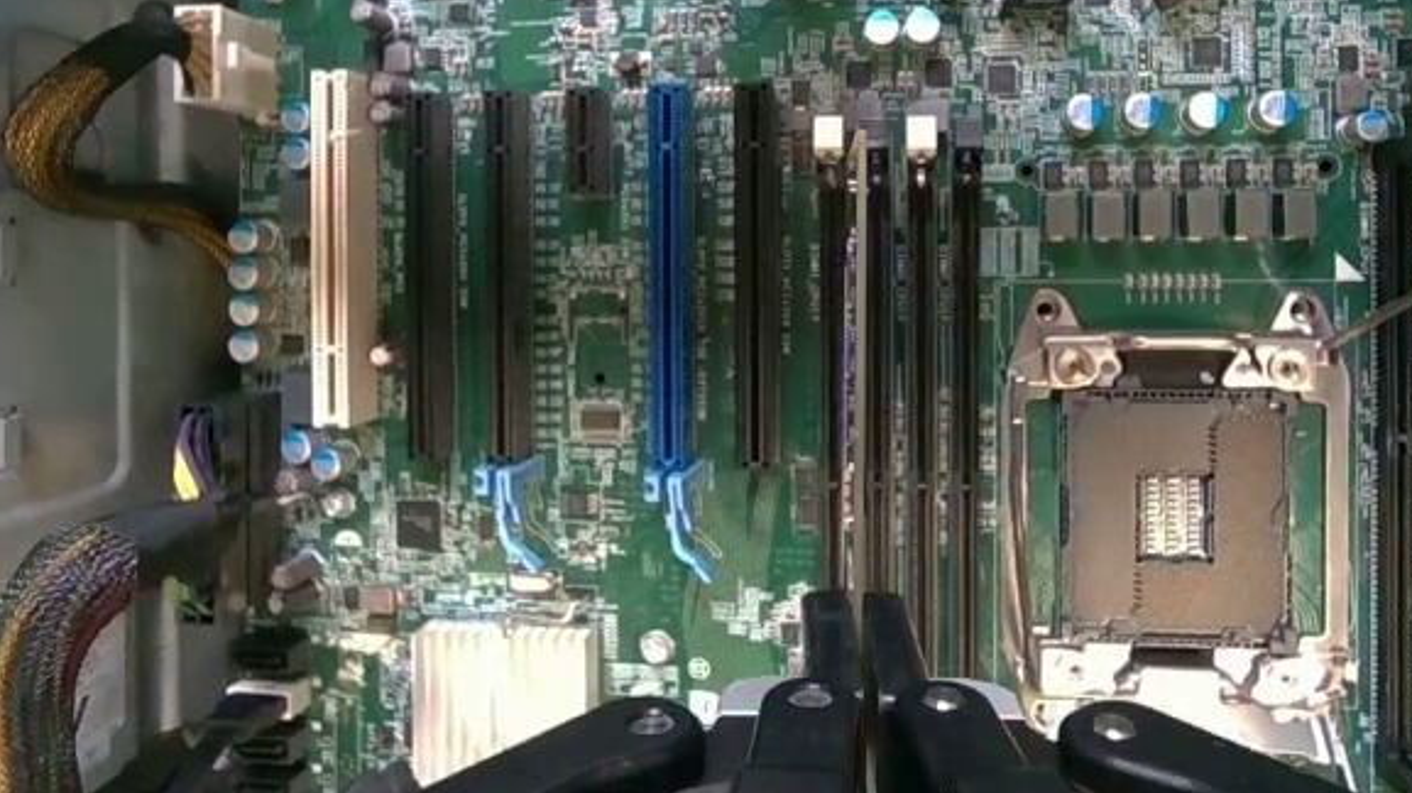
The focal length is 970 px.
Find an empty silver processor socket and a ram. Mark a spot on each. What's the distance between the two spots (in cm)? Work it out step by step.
Empty silver processor socket: at (1183, 505), depth ≈ 22.0 cm
Ram: at (857, 370), depth ≈ 22.4 cm
Difference across the image ≈ 8.1 cm
Depth difference = 22.4 - 22.0 = 0.4 cm
Straight-line distance = √(difference across the image² + depth difference²) = √(8.1² + 0.4²) = 8.1 cm
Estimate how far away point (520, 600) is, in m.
0.241
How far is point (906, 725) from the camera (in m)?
0.097
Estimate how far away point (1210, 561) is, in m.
0.219
